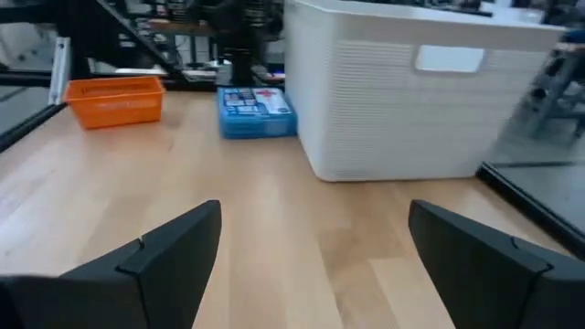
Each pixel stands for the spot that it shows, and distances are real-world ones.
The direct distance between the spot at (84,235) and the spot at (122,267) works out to 30.3 cm.
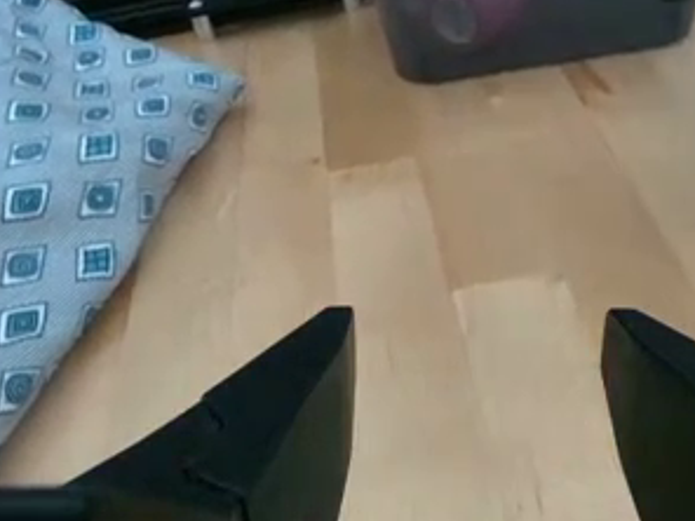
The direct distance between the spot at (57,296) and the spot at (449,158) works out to 20.1 cm.
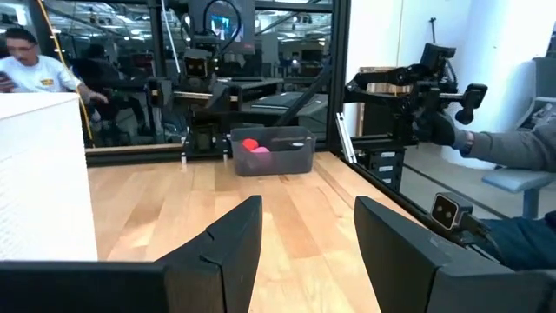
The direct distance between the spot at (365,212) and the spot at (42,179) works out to 23.7 cm.
